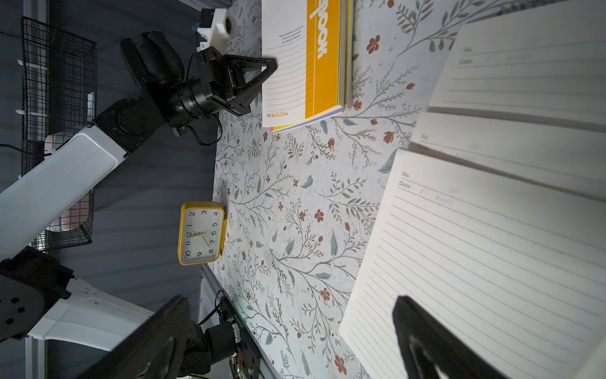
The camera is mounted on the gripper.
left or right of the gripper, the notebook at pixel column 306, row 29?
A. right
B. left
A.
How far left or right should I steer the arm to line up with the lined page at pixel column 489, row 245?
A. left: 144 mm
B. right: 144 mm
B.
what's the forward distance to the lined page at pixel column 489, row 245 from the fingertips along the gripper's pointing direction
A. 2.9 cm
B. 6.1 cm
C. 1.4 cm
B.
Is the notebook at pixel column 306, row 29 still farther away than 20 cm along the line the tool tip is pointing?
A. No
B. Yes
B.
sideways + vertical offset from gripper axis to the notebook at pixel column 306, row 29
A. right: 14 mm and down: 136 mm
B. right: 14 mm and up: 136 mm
B.
